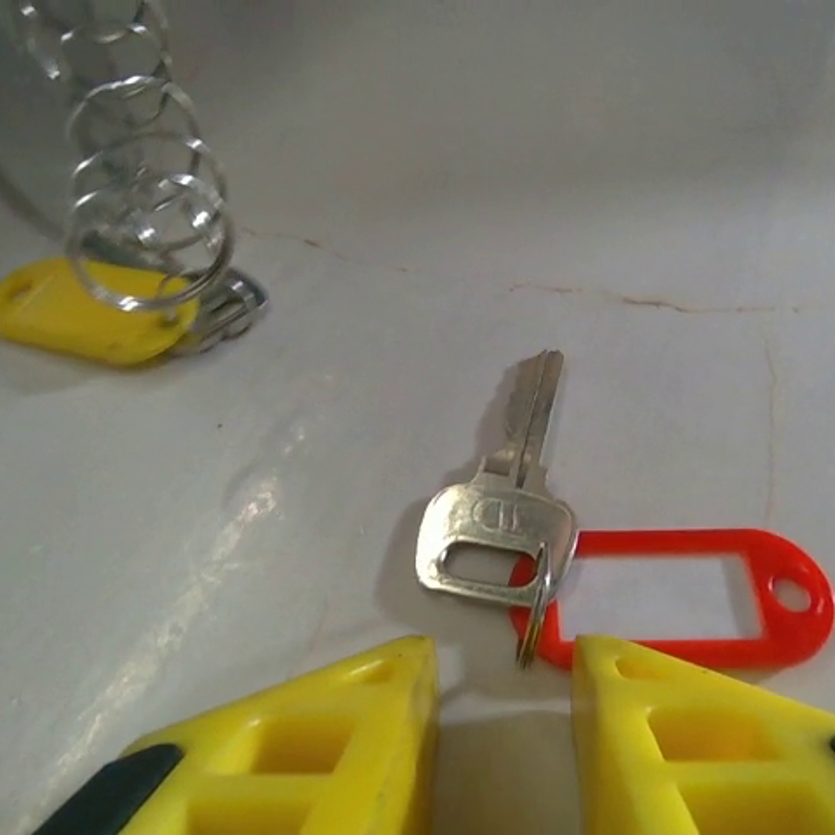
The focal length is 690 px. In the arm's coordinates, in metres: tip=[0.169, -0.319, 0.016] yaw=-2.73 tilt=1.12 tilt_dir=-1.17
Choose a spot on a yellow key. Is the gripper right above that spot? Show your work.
Yellow key: at (37, 305)
Going straight down, the gripper lands at: (504, 682)
Offset right in the image: about -0.091 m
Offset up in the image: about 0.069 m
Image right, in the arm's axes = (cos(yaw), sin(yaw)) = (cos(-2.73), sin(-2.73)) = (-0.916, -0.400)
Image up, in the arm's axes = (-sin(yaw), cos(yaw)) = (0.400, -0.916)
Move = offset right * image right + offset up * image up = -0.091 * (-0.916, -0.400) + 0.069 * (0.400, -0.916) = (0.111, -0.027) m
Target = tip + move = (0.169, -0.319) + (0.111, -0.027) = (0.280, -0.346) m
Distance to move = sqrt(0.111^2 + (-0.027)^2) = 0.114 m
Lined up (within 0.02 m)? 0.114 >= 0.02, so no
